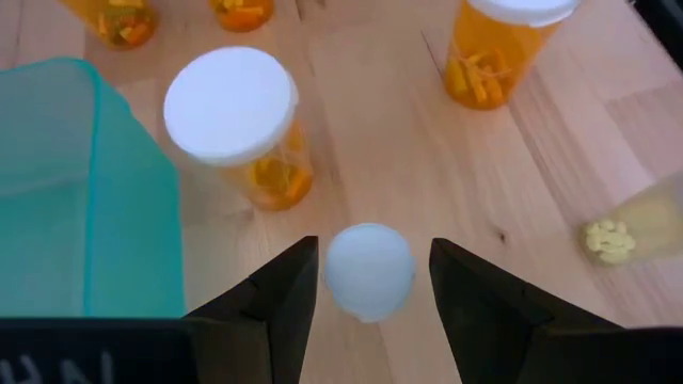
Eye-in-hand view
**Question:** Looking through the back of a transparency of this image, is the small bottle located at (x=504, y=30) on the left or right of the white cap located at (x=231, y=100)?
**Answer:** left

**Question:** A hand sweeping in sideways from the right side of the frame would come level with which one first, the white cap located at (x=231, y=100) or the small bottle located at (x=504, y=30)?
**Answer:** the small bottle

